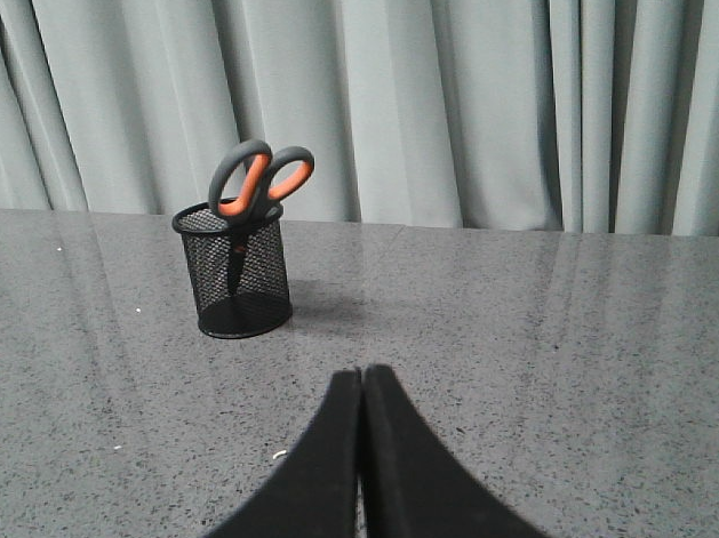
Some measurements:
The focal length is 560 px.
Q: Quick one: depth of the point at column 629, row 416 in centimetres? Number only.
A: 34.3
Q: Distance from camera: which is greater, the point at column 136, row 168 or the point at column 377, row 340?
A: point at column 136, row 168
Q: The point at column 88, row 70: how much farther than the point at column 513, row 375 in centimetres? Number only.
A: 34.8
